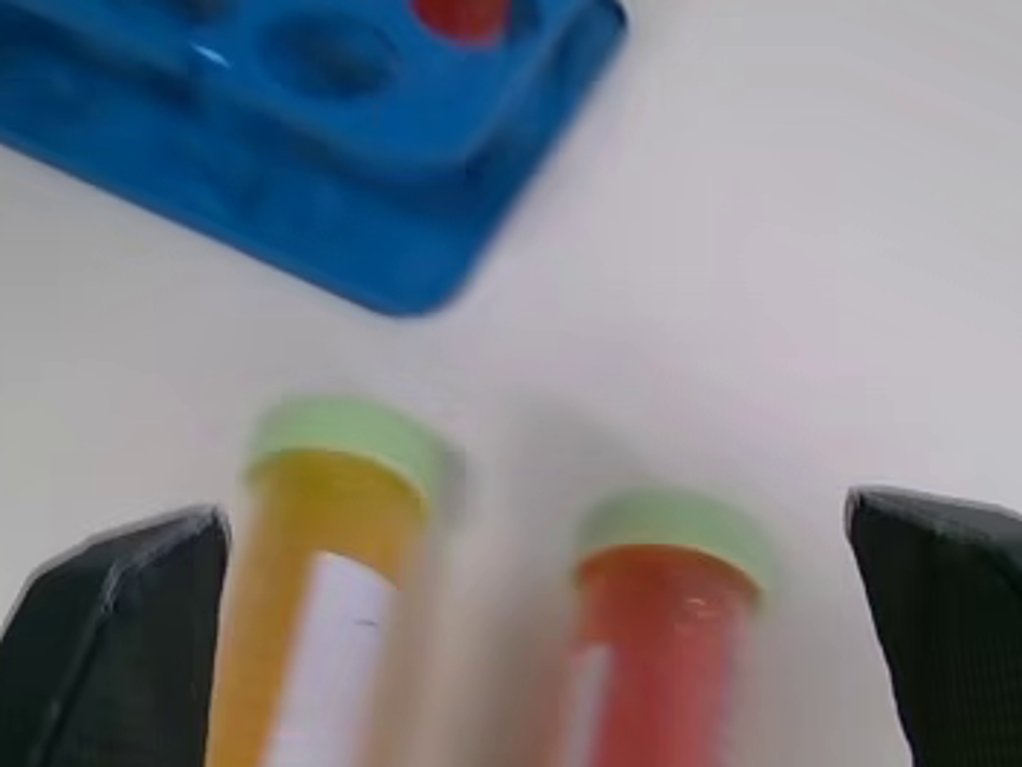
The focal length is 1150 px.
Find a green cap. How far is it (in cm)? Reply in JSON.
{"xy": [681, 519], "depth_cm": 20.1}
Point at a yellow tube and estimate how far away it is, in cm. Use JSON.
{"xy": [345, 470], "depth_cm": 19.5}
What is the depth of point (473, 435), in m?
0.23
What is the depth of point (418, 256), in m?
0.25
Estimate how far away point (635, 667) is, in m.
0.18
